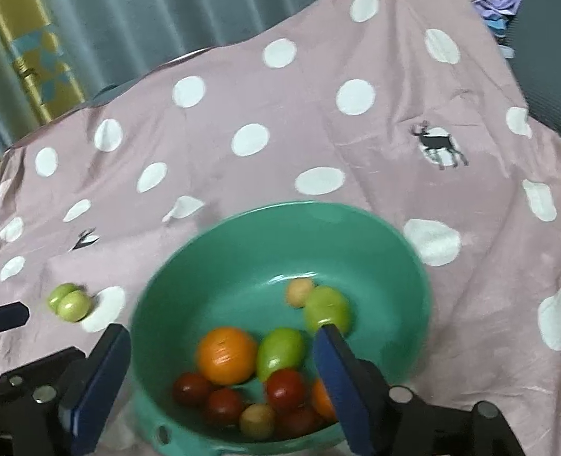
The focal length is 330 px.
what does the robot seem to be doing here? it seems to be moving small round fruit-like items into or out of a container.
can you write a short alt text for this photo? a gripper reaches toward a green bowl of colorful round items on a polka dot cloth.
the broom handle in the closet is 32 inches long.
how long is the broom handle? 32 inches
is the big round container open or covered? open, no lid
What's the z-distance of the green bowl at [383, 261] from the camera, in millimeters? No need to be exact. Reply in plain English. 241 mm or so.
